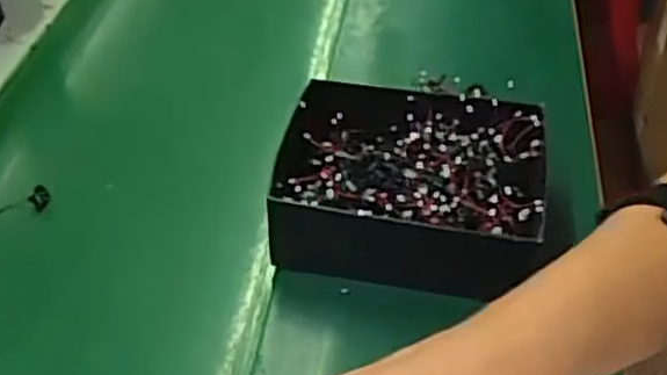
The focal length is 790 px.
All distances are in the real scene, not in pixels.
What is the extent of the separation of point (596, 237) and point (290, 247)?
39.8cm

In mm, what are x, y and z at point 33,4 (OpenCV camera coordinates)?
(-421, -257, 1103)

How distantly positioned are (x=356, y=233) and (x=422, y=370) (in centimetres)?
39.9

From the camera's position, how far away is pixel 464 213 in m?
0.694

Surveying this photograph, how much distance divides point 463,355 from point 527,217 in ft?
1.466

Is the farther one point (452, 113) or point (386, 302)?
point (452, 113)

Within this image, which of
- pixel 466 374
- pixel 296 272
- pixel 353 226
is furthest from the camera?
pixel 296 272

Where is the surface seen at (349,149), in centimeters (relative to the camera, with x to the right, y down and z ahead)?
(1.5, -3.5, 72.5)

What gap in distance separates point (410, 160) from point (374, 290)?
0.125m

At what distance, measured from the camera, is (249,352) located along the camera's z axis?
2.186ft

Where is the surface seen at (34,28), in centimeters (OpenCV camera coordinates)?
(-42.7, -22.6, 112.1)

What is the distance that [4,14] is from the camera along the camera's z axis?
1.079 meters

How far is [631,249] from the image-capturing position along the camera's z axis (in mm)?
323

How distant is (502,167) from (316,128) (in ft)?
0.624

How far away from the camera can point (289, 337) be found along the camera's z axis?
2.239ft

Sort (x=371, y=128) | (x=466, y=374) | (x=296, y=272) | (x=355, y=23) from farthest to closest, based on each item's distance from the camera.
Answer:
(x=355, y=23) > (x=371, y=128) > (x=296, y=272) > (x=466, y=374)

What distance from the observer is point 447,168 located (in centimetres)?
71.4

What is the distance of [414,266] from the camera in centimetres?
68.7

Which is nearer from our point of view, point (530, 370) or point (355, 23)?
point (530, 370)

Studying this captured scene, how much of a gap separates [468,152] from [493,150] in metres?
0.064

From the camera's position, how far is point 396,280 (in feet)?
2.316

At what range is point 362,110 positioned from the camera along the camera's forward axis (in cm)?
80.1

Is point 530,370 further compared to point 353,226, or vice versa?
point 353,226
